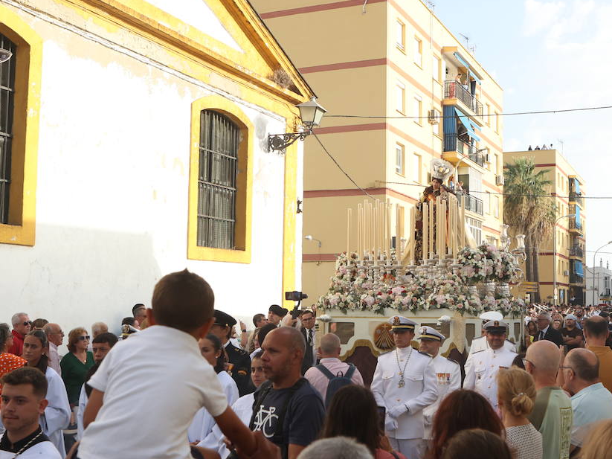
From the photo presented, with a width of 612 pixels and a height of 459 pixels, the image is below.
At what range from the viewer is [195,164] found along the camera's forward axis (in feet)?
51.0

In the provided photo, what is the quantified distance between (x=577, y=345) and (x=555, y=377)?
24.5 feet

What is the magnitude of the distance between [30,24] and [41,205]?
270 cm

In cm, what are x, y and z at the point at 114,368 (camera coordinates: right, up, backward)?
(-63, -46, -263)

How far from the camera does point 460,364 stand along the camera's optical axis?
38.0 feet

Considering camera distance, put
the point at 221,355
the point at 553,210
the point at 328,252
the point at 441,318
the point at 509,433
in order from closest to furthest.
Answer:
1. the point at 509,433
2. the point at 221,355
3. the point at 441,318
4. the point at 328,252
5. the point at 553,210

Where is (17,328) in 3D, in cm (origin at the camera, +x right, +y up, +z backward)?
(-373, -128, -1039)

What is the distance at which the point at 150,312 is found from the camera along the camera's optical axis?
9.12 feet

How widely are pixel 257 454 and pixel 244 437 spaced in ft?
0.36

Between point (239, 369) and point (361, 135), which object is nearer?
point (239, 369)

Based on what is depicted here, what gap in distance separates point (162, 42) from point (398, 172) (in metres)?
20.0

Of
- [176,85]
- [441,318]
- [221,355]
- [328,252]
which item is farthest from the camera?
[328,252]

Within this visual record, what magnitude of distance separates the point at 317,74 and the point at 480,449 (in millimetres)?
32049

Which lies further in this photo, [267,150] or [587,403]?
[267,150]

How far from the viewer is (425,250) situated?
14037mm

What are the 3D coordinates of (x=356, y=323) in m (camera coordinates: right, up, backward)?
(0.81, -1.50, -12.68)

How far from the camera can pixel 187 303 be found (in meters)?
2.66

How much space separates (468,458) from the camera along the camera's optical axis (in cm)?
290

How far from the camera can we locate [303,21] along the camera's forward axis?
3441cm

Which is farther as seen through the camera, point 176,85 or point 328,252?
point 328,252

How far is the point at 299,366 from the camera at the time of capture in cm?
449

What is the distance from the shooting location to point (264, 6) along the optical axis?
35.4 metres

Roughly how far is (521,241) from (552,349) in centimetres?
1450
